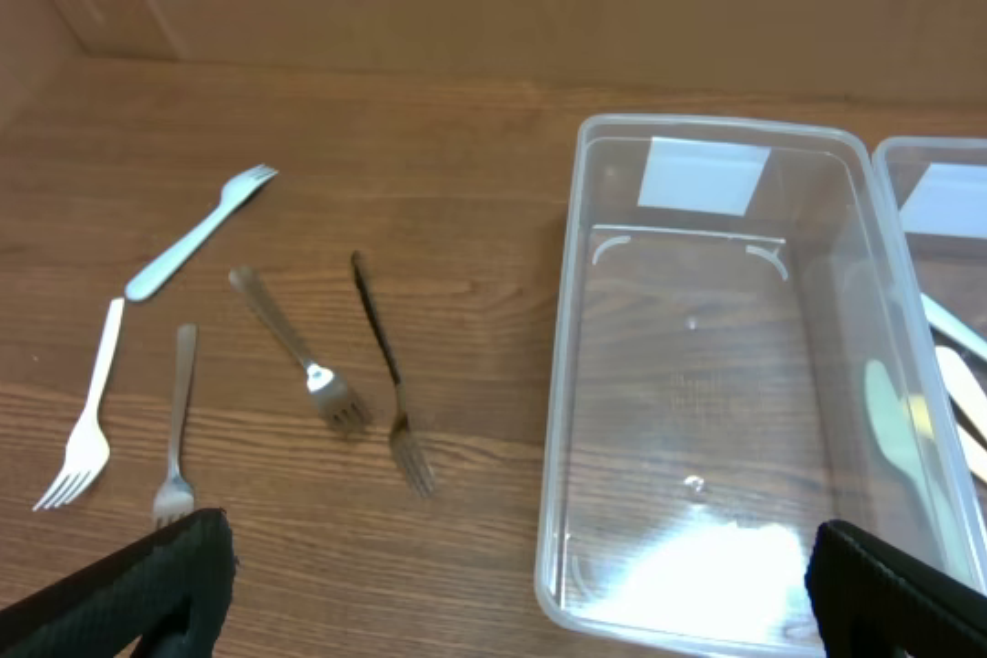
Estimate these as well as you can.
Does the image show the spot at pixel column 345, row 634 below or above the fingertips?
In the image, the spot at pixel column 345, row 634 is below the fingertips.
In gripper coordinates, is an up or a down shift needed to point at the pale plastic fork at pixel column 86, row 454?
Go down.
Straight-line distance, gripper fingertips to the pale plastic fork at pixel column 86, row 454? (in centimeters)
Something like 39.6 centimeters.
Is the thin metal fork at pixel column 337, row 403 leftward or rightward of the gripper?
Confirmed: left.
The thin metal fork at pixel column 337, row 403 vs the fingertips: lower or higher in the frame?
In the frame, the thin metal fork at pixel column 337, row 403 appears higher than the fingertips.
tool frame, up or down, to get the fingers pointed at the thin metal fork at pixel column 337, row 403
It's down in the gripper's frame.
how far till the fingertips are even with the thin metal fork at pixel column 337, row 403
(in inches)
About 10.3 inches.
